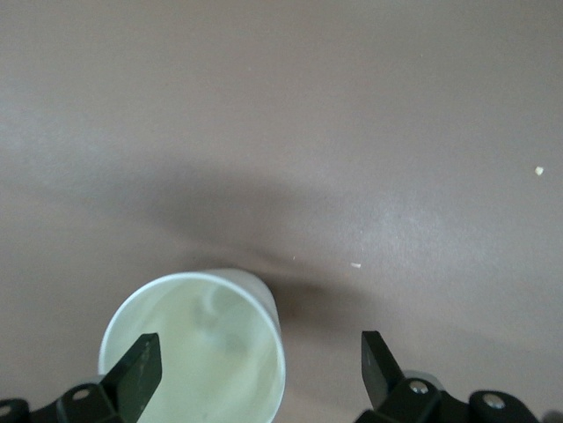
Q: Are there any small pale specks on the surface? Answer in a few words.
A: Yes, there are a few.
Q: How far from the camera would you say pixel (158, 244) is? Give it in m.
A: 0.219 metres.
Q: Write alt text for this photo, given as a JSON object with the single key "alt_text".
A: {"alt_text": "A pale cup on a plain grey-brown surface, with two black gripper fingers at the bottom of the view."}
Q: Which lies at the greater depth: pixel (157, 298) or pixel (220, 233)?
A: Pixel (220, 233).
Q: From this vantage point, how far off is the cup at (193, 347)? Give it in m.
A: 0.201 metres.
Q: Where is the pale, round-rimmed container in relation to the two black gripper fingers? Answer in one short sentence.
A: It is next to the left gripper finger, which overlaps its opening.
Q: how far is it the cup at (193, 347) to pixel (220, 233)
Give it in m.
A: 0.070 metres.
